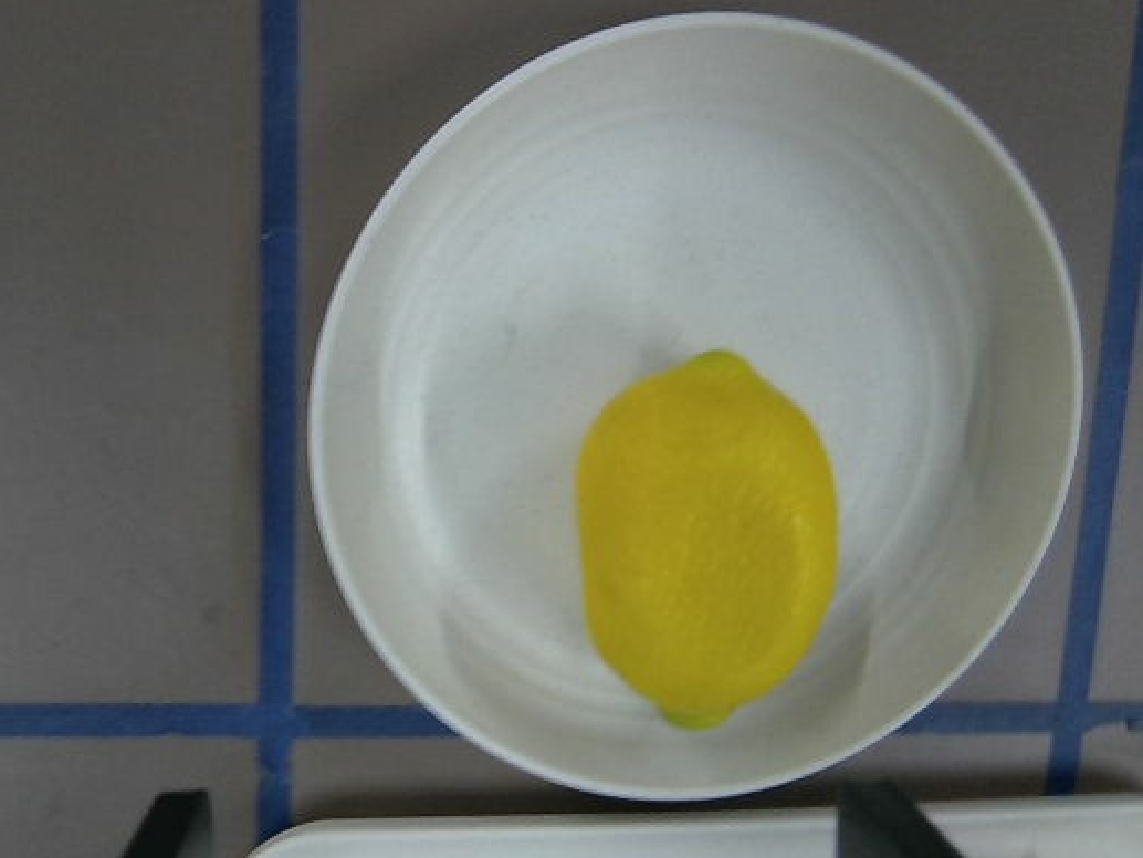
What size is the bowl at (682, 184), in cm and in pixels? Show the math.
Real size ~ 20.1 cm
Edge pixels: (695, 14), (695, 797)
Size in pixels = 797 - 14 = 783 px
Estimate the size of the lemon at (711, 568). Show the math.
Real size ~ 9.2 cm
Edge pixels: (693, 358), (725, 717)
Size in pixels = sqrt((725 - 693)**2 + (717 - 358)**2) = 360 px
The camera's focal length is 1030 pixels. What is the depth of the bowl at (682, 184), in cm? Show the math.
Depth = focal length * real size / size in pixels = 1030 * 20.1 / 783 = 26.4 cm
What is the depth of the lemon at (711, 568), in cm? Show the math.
Depth = focal length * real size / size in pixels = 1030 * 9.2 / 360 = 26.3 cm
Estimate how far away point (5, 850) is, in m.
0.294
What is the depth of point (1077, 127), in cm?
27.6
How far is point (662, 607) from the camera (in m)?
0.248
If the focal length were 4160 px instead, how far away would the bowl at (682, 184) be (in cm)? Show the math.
Depth = focal length * real size / size in pixels = 4160 * 20.1 / 783 = 106.8 cm
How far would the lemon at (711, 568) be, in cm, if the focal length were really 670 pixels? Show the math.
Depth = focal length * real size / size in pixels = 670 * 9.2 / 360 = 17.1 cm
